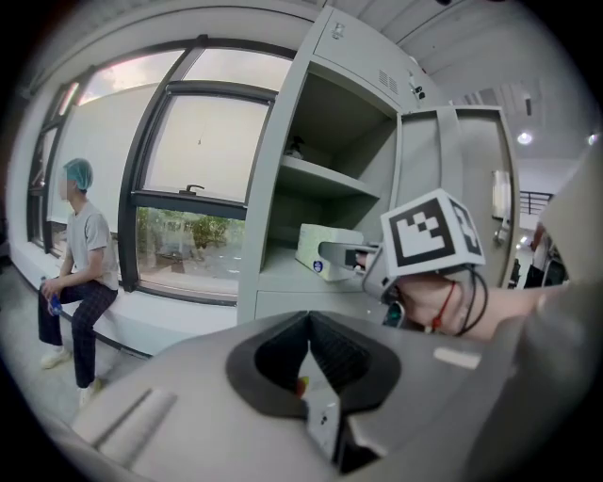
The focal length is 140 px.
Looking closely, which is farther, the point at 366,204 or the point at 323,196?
the point at 323,196

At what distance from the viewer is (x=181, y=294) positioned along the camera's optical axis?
752 millimetres

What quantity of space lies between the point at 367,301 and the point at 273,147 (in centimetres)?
35.2

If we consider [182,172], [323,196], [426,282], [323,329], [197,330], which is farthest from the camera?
[182,172]

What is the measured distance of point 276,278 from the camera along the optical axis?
0.218 m

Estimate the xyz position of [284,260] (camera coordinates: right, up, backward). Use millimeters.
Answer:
(-45, -43, -312)

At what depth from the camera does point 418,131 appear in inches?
8.71

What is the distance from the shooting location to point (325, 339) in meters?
0.084

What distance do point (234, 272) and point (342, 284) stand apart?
37.48 inches

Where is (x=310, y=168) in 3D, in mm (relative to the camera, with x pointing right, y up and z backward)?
(12, 142, -258)

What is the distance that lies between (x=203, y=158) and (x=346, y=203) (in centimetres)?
87.5

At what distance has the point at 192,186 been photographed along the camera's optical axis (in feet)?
2.353

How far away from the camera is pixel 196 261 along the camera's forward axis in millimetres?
876

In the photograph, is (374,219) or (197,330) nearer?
(374,219)

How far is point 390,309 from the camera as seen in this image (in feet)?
0.443

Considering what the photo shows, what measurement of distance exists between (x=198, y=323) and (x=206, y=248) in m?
0.496

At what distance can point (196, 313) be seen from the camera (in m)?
0.708

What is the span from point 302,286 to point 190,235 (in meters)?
0.977

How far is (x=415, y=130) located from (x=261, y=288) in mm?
462

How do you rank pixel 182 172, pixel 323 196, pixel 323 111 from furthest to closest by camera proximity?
pixel 182 172
pixel 323 196
pixel 323 111

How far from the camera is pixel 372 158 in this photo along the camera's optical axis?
0.363 meters

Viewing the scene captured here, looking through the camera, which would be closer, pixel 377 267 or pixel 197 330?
pixel 377 267

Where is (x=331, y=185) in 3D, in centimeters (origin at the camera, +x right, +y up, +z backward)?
(6.5, 13.3, -32.7)
